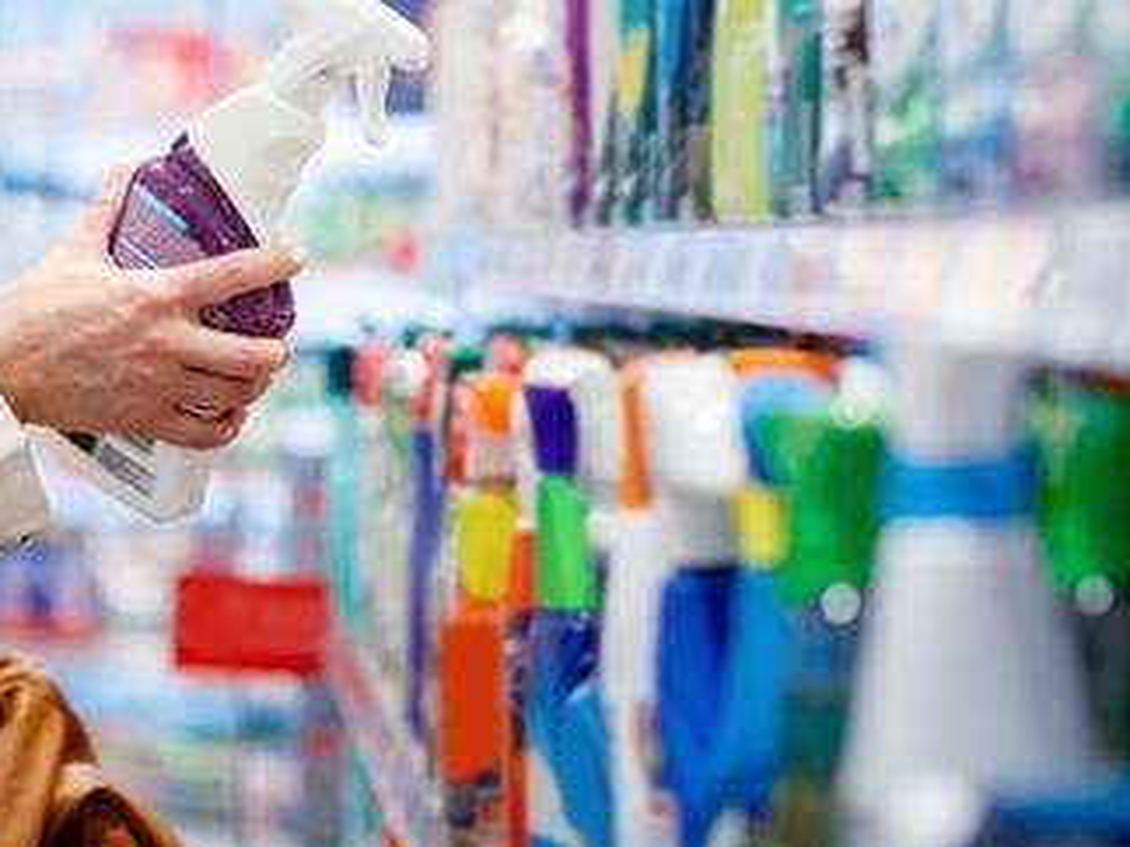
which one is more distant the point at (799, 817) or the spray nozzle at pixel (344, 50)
The spray nozzle at pixel (344, 50).

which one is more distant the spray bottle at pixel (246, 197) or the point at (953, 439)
The spray bottle at pixel (246, 197).

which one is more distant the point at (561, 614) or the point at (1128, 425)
The point at (561, 614).

